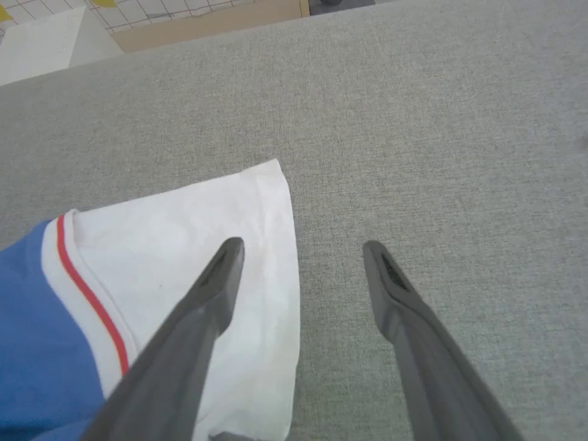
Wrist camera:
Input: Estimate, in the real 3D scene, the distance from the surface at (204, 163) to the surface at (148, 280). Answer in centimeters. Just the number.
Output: 7.1
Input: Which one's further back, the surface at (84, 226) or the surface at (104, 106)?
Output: surface at (104, 106)
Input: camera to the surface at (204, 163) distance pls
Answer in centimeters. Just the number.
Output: 17.6
